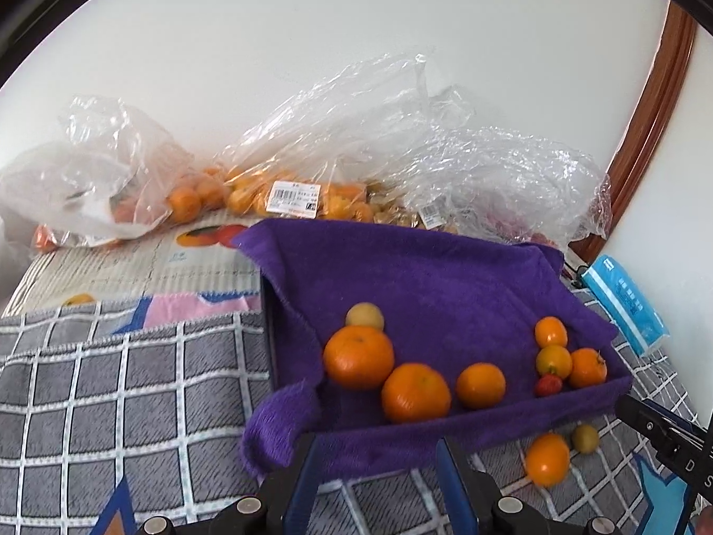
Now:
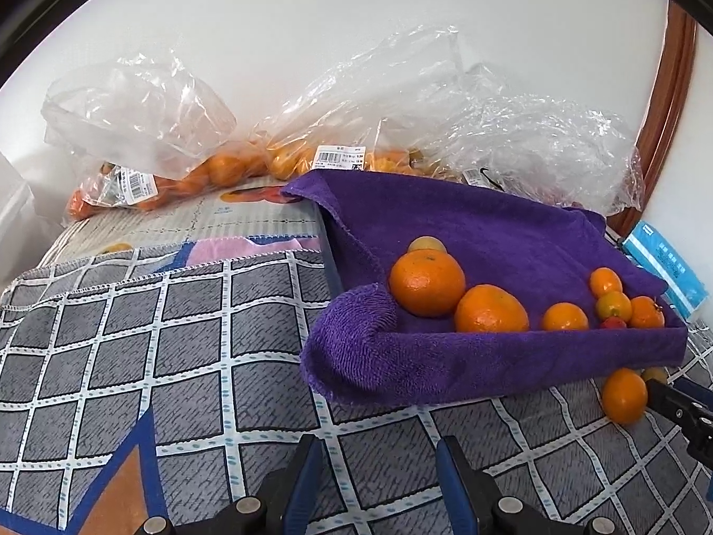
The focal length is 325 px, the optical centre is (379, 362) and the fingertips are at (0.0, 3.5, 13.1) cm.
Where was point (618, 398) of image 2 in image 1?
[539, 464]
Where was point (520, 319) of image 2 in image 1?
[441, 401]
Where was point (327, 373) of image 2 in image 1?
[262, 459]
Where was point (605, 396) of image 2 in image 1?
[528, 459]
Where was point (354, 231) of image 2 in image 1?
[294, 300]
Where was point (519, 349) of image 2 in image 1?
[434, 436]
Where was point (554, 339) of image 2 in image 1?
[474, 419]
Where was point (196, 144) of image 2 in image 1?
[149, 195]
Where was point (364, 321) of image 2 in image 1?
[289, 424]
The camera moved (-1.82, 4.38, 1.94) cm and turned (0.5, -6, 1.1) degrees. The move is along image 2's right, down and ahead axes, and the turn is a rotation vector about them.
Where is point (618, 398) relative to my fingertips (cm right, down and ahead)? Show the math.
Match in image 1: (539, 464)
Lens distortion: too large to triangulate
Depth ≈ 15.2 cm
Right of the camera ≈ 14.1 cm
Down from the camera ≈ 2.2 cm
Offset = (right, down, depth) - fingertips = (14.1, 2.2, 15.2) - (0.0, 3.5, 13.1) = (14.1, -1.3, 2.1) cm
Between the fingers? no
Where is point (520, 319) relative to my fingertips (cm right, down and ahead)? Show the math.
Match in image 1: (441, 401)
Lens distortion: small
With the camera's turn undone = (441, 401) rotated by (-0.5, 6, -1.1) degrees = (478, 403)
Parallax in y = 403 - 319 = 84 px
Pixels from centre = 403 - 362 = 41 px
Depth = (focal length × move down - pixels from centre × move ahead) / parallax = (325 × 4.38 - 41 × 1.94) / 84 = (1423.5 - 79.54) / 84 = 1343.96 / 84 = 16.0 cm
Right of the camera ≈ 7.5 cm
Down from the camera ≈ -2.3 cm
Offset = (right, down, depth) - fingertips = (7.5, -2.3, 16.0) - (0.0, 3.5, 13.1) = (7.5, -5.8, 2.9) cm
Between the fingers? no
